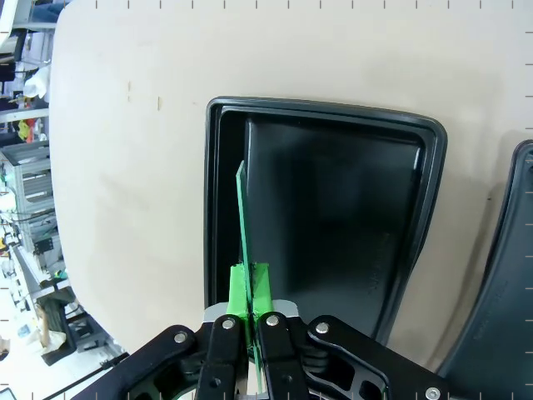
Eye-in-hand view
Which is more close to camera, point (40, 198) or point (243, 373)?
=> point (243, 373)
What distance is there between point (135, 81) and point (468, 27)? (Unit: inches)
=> 11.5 inches
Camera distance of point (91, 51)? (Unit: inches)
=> 12.6 inches
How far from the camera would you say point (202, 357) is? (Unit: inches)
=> 3.6 inches
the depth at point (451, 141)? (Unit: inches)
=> 5.5 inches
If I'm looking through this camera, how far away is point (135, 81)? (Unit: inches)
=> 10.7 inches
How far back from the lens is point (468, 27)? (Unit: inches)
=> 4.6 inches
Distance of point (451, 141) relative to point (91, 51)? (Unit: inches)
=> 16.5 inches
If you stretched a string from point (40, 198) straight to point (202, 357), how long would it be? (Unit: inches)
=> 88.0 inches
